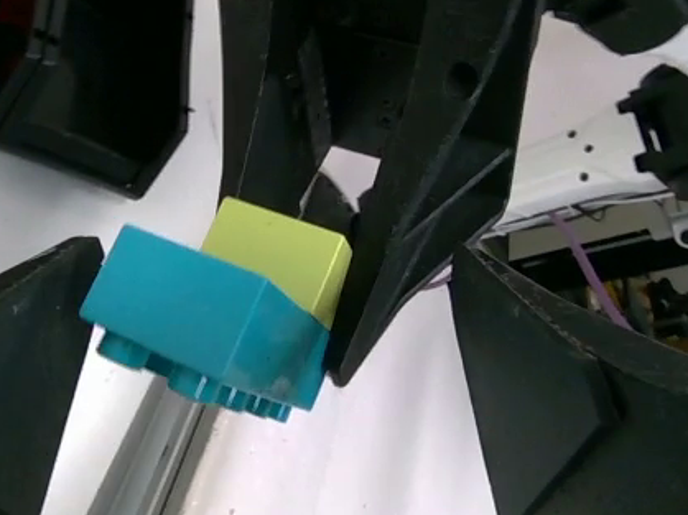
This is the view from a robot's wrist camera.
How far the fingers are from the yellow brick located at (303, 257), in mm? Roughly is fine.
8
